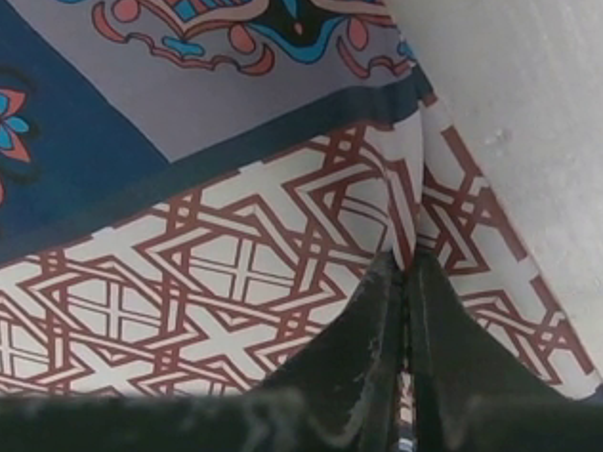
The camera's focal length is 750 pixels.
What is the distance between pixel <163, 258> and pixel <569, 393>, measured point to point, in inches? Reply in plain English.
Pixel <569, 393> lies at a distance from pixel <163, 258> of about 3.8 in.
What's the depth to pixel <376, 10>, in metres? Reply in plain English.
Seen from the camera, pixel <376, 10> lies at a depth of 0.112 m.
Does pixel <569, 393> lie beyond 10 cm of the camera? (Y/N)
Y
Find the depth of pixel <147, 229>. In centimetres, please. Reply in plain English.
Pixel <147, 229> appears at a camera distance of 15.5 cm.
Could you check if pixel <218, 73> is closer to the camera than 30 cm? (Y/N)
Y
